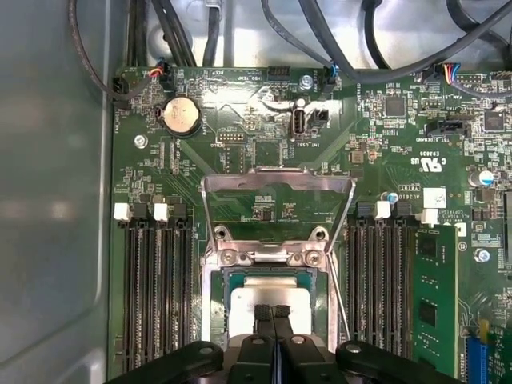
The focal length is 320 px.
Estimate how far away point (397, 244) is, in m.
0.176
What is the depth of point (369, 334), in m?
0.175
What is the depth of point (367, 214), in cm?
16.5
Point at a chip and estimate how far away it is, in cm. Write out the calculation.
Location: (395, 103)
Edge pixels: (385, 106), (405, 106)
Span in pixels = 405 - 385 = 20 px
True span ≈ 1.2 cm
Distance from the camera = focal length · true span / span in pixels = 320 · 1.2 / 20 = 19.2 cm
